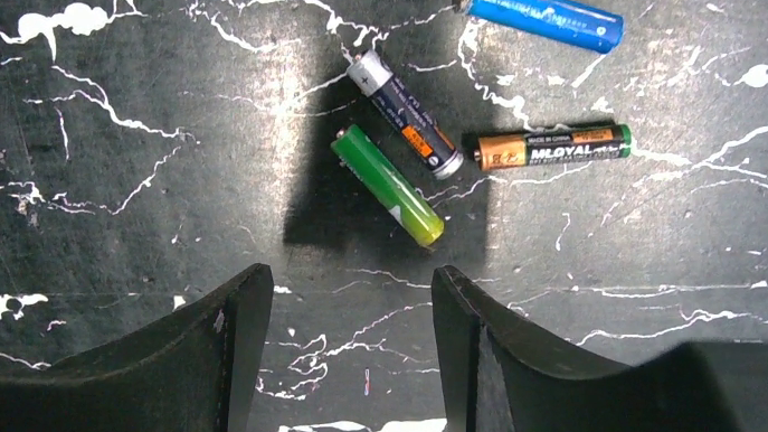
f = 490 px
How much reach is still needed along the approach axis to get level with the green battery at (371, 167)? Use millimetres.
21 mm
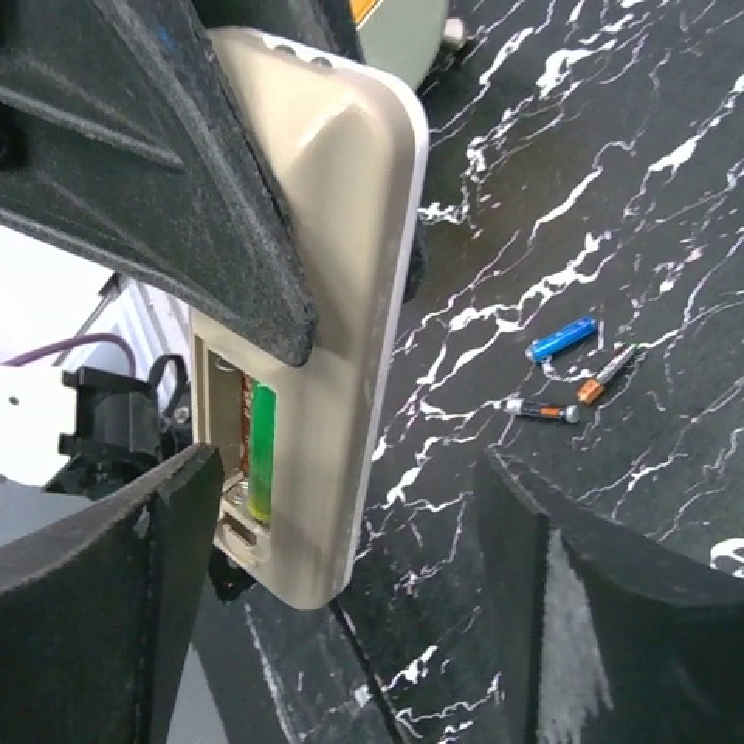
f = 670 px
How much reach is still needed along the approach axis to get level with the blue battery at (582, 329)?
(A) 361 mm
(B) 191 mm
(B)
